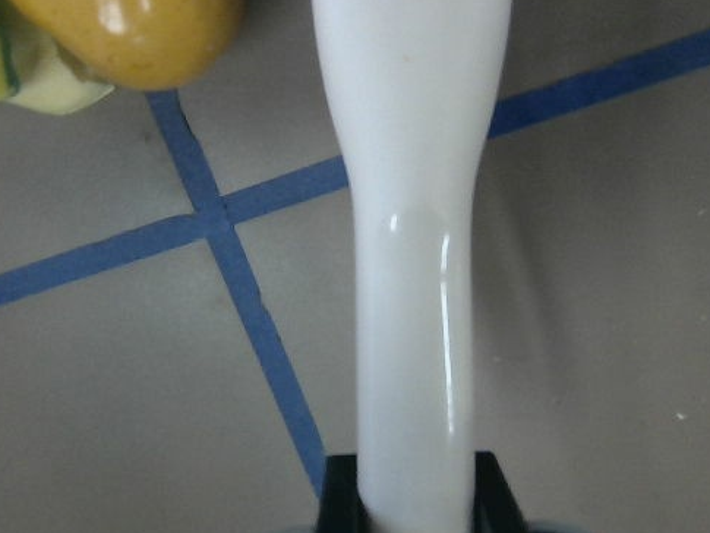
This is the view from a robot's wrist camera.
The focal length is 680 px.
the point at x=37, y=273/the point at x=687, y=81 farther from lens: The point at x=37, y=273.
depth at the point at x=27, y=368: 23.7 centimetres.
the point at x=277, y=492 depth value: 24.6 centimetres.
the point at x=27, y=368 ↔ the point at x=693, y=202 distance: 22.5 centimetres.
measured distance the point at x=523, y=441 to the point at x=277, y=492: 8.9 centimetres.
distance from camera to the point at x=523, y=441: 23.3 centimetres.
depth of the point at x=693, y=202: 20.3 centimetres.
